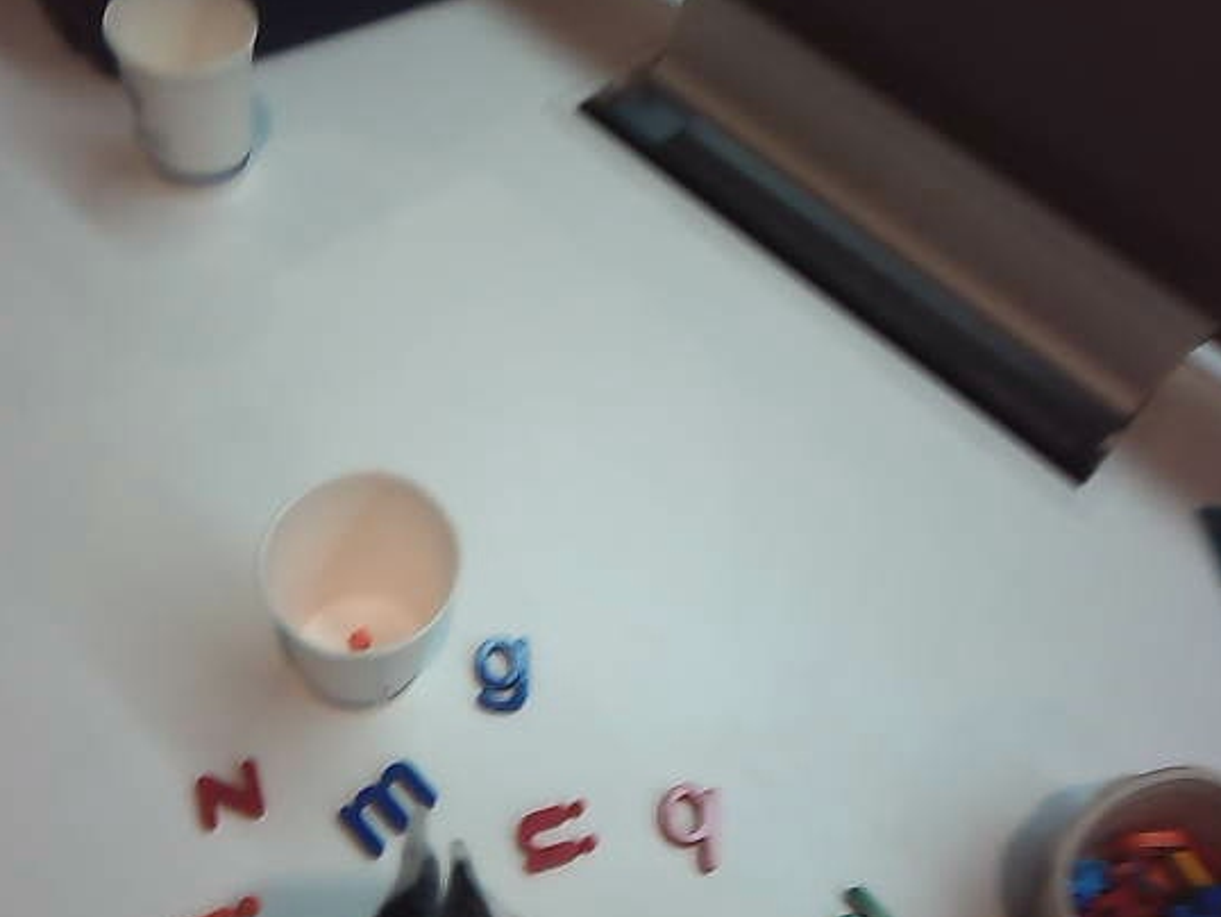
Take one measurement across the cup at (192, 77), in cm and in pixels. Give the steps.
Actual span ≈ 6.0 cm
Opposite edges: (121, 77), (250, 77)
Span in pixels = 250 − 121 = 129 px
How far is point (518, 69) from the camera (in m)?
0.664
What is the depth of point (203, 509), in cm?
46.5
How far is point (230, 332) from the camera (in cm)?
52.0
